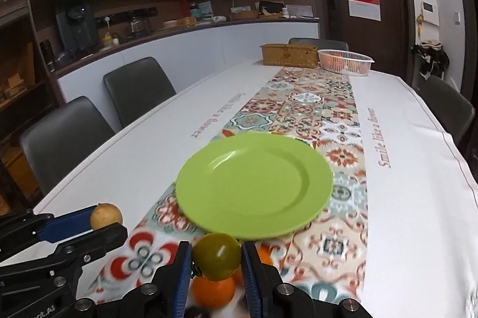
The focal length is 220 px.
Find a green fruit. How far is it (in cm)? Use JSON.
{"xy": [217, 256], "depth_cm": 10.7}
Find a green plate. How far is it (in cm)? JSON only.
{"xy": [255, 188], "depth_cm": 30.1}
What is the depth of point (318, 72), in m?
0.755
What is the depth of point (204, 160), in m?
0.351
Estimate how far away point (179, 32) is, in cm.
126.6
